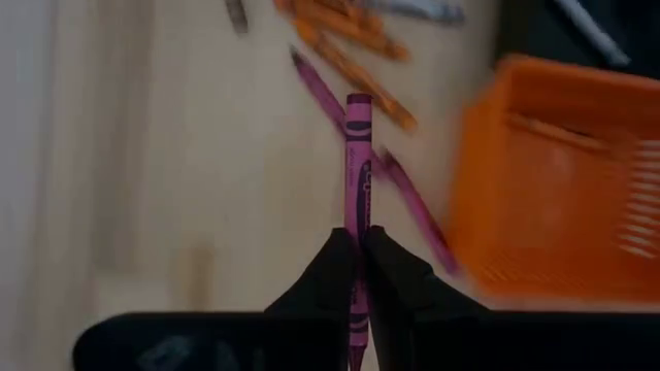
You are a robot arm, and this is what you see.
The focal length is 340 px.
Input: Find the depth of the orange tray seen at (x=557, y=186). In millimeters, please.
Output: about 222 mm
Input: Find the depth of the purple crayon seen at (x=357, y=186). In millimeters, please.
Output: about 97 mm
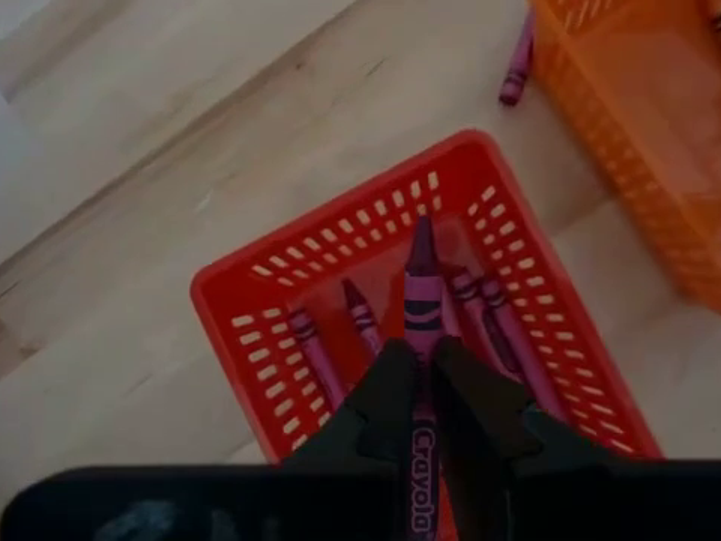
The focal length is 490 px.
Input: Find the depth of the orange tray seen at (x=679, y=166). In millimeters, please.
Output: about 200 mm
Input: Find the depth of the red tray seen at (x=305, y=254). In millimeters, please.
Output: about 187 mm
